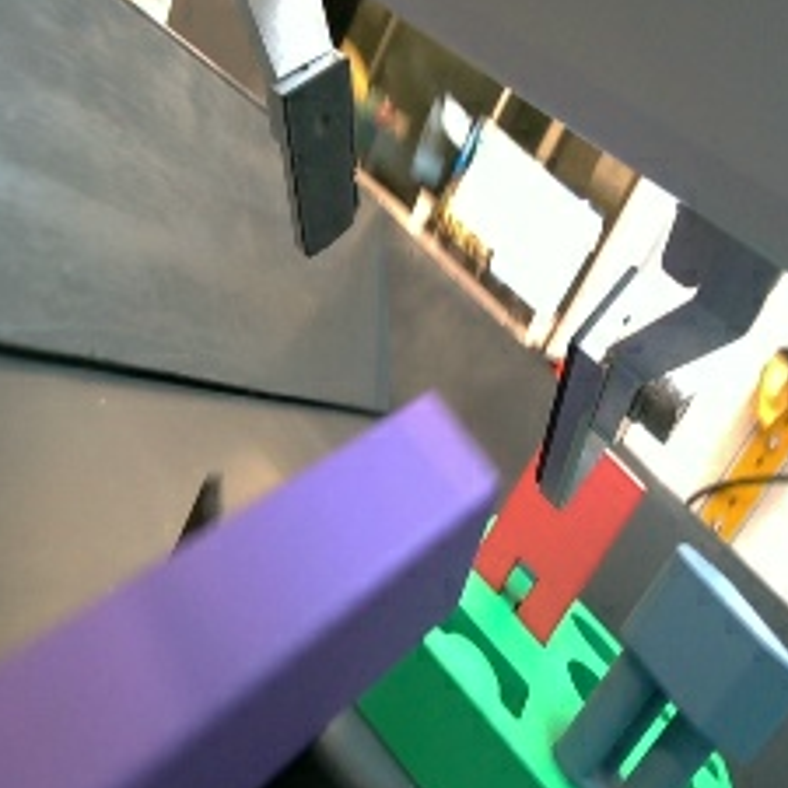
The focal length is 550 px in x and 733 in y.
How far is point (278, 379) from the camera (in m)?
0.483
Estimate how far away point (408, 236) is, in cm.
67.9
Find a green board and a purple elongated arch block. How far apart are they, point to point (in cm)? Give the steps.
Green board: at (478, 712), depth ≈ 26.3 cm
Purple elongated arch block: at (113, 744), depth ≈ 11.1 cm
Offset in the image plane ≈ 10.8 cm
Depth offset = 26.3 − 11.1 = 15.2 cm
Distance = √(offset in the image plane² + depth offset²) = √(10.8² + 15.2²) = 18.6 cm
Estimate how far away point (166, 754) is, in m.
0.112
